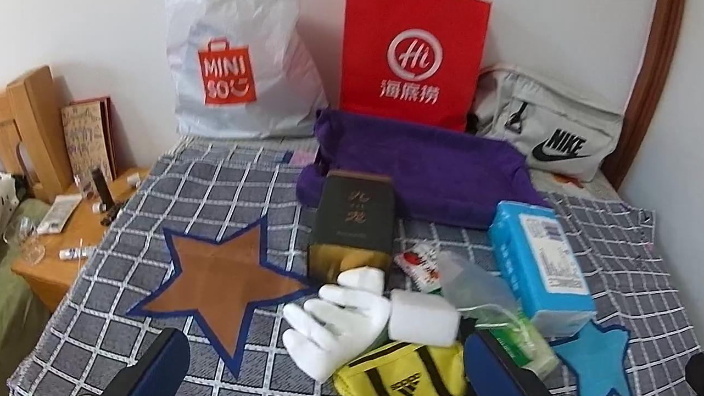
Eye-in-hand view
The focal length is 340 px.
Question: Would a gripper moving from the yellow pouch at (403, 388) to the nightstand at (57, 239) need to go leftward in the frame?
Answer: yes

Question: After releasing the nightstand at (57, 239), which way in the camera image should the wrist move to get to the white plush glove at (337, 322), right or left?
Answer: right

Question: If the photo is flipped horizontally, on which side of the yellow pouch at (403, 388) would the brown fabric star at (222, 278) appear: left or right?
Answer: right

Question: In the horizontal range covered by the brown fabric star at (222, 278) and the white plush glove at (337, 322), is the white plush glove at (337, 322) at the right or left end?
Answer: right

